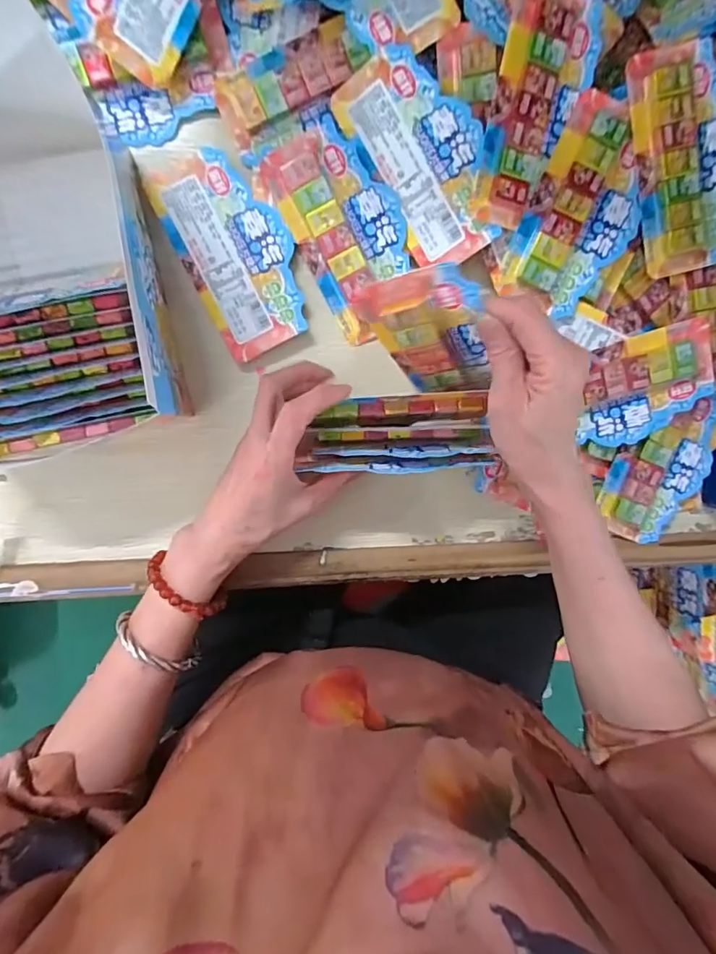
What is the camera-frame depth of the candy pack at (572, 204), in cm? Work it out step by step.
Opposite edges: (624, 102), (532, 290)
Real size across the view: about 15.2 cm
Size in the image = sqrt((624 - 532)^2 + (290 - 102)^2) = 209 px
Focal length: about 480 px
Depth = focal length * real size / size in the image = 480 * 15.2 / 209 = 34.9 cm
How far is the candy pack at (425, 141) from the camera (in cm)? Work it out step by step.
Opposite edges: (372, 56), (484, 246)
Real size across the view: about 15.9 cm
Size in the image = sqrt((484 - 372)^2 + (246 - 56)^2) = 221 px
Depth = focal length * real size / size in the image = 480 * 15.9 / 221 = 34.5 cm
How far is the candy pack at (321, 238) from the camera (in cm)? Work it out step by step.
Opposite edges: (280, 145), (360, 345)
Real size across the view: about 16.0 cm
Size in the image = sqrt((360 - 280)^2 + (345 - 145)^2) = 215 px
Depth = focal length * real size / size in the image = 480 * 16.0 / 215 = 35.7 cm
